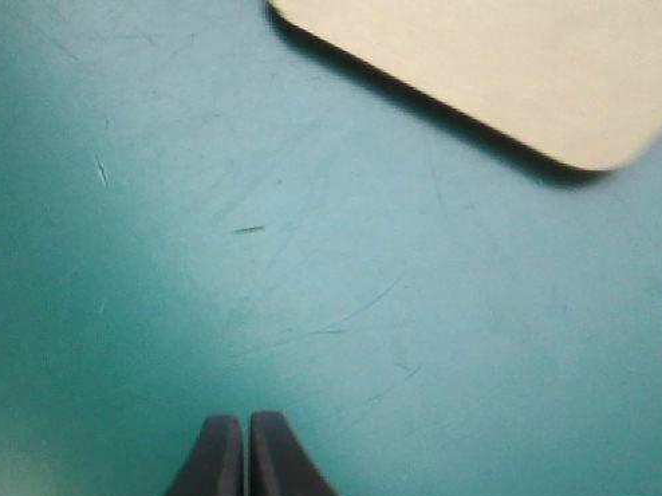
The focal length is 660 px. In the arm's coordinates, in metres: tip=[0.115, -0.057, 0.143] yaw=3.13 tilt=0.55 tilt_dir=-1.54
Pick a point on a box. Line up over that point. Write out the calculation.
Box: at (512, 81)
Spot straight below the gripper: (252, 442)
Error right in the picture: about 0.089 m
Error up in the picture: about 0.112 m
Picture right, in the arm's axes = (cos(yaw), sin(yaw)) = (cos(3.13), sin(3.13)) = (-1.000, 0.012)
Picture up, in the arm's axes = (-sin(yaw), cos(yaw)) = (-0.012, -1.000)
Move = error right * picture right + error up * picture up = 0.089 * (-1.000, 0.012) + 0.112 * (-0.012, -1.000) = (-0.090, -0.111) m
New position = tip + move = (0.115, -0.057) + (-0.090, -0.111) = (0.025, -0.168) m
Distance to move = sqrt((-0.090)^2 + (-0.111)^2) = 0.143 m
Already lined up (within 0.02 m)? 0.143 >= 0.02, so no
